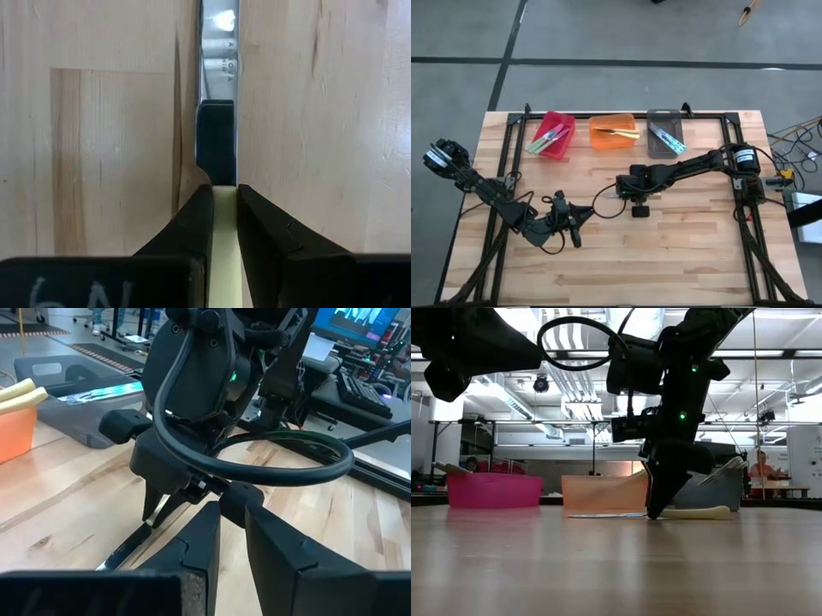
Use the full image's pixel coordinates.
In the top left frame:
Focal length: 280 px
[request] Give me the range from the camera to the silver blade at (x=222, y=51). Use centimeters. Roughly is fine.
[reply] 10 centimeters.
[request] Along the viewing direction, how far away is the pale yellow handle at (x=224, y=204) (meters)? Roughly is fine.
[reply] 0.10 meters.
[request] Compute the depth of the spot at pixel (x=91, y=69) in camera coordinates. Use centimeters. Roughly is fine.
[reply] 10 centimeters.
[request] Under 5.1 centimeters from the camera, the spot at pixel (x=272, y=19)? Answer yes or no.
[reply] No.
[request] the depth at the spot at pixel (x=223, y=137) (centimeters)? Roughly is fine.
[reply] 10 centimeters.
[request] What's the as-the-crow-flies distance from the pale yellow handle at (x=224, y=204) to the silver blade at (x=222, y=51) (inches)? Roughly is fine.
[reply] 2 inches.
